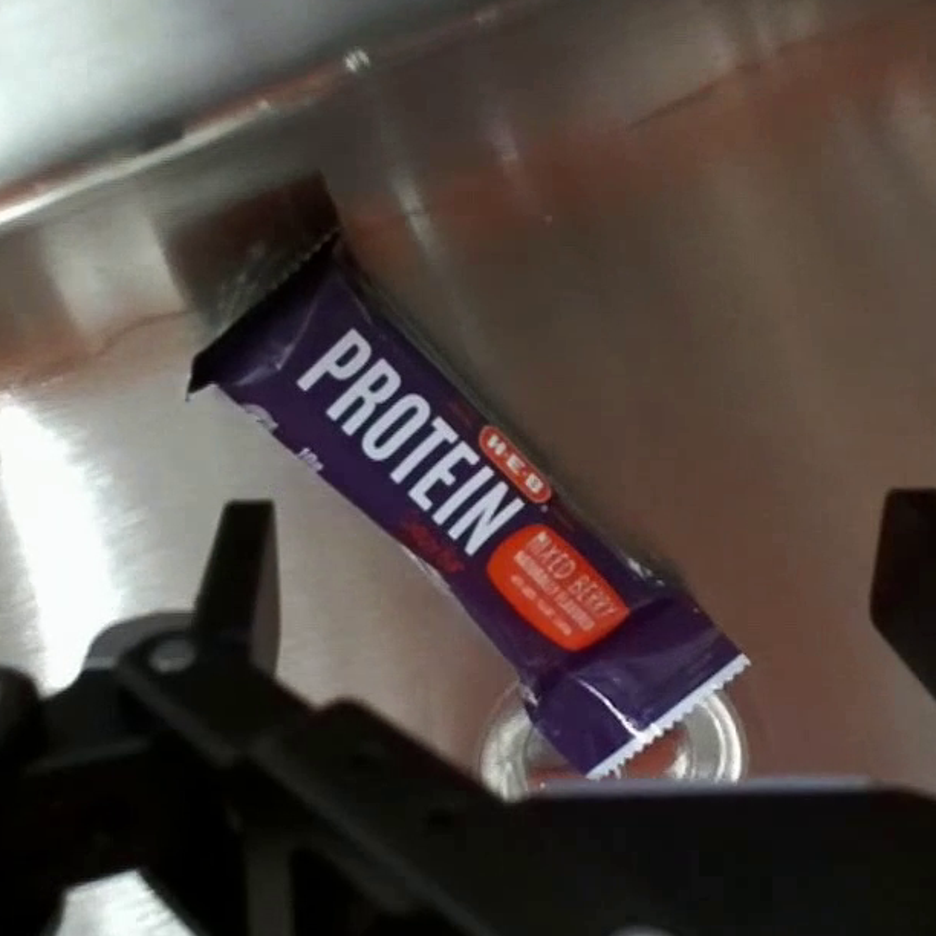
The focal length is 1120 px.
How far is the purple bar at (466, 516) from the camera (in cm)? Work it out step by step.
True size: about 13.7 cm
Edges: (255, 306), (674, 722)
Size in the image = sqrt((674 - 255)^2 + (722 - 306)^2) = 590 px
Depth = focal length * true size / size in the image = 1120 * 13.7 / 590 = 26.0 cm
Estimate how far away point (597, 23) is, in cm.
23.5
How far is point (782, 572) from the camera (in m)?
0.270
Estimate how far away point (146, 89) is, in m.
0.134
